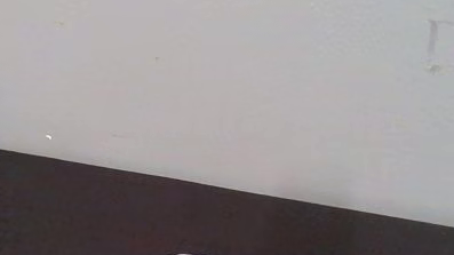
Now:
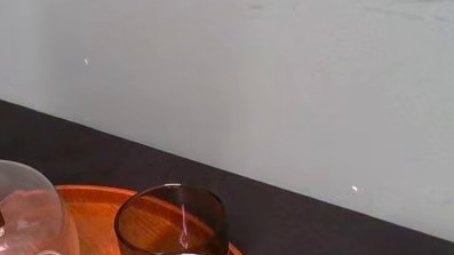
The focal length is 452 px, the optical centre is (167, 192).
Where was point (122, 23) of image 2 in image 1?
out of view
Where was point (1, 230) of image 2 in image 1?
out of view
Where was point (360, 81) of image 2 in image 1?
[15, 36]
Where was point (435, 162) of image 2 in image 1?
[93, 105]
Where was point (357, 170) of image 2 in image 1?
[43, 123]
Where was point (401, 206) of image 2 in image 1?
[86, 150]
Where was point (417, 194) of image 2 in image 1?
[93, 137]
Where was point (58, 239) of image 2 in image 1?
out of view
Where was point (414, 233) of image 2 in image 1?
[94, 173]
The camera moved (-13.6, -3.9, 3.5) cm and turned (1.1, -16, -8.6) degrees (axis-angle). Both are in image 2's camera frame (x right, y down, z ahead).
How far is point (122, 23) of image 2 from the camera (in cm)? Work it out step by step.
Same point in image 1: out of view, so can't triangulate
Depth by eye: about 43.4 cm
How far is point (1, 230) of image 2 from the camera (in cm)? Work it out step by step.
Same point in image 1: out of view, so can't triangulate
Depth by eye: about 23.9 cm
